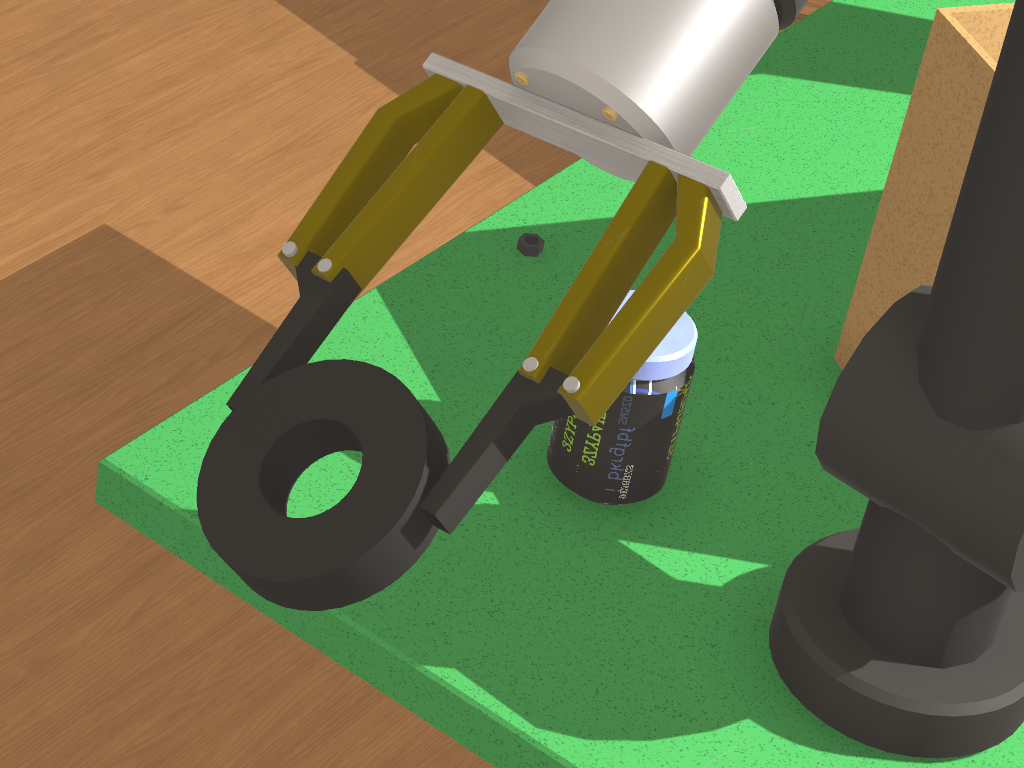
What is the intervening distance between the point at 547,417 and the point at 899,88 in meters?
1.01

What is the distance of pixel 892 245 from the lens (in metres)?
1.45

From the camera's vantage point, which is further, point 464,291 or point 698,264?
point 464,291

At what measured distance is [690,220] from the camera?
2.599 feet

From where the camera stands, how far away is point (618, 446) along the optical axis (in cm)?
135.8

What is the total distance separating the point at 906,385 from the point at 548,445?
0.799 ft

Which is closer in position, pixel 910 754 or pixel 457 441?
pixel 910 754

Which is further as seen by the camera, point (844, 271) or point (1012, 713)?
point (844, 271)

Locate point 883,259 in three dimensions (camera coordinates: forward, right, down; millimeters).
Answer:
(1457, 193, -65)

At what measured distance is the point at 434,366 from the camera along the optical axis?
145.3 cm

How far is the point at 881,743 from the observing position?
1275 mm

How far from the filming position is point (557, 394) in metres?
0.78

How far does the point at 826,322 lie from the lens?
1.54 meters

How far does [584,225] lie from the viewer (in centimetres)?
157.8

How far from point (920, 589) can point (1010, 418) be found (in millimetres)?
105

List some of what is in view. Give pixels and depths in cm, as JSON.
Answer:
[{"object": "nut", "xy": [530, 244], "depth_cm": 154.2}]

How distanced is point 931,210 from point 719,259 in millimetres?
190

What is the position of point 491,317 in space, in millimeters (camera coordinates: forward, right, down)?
(1495, -11, -35)
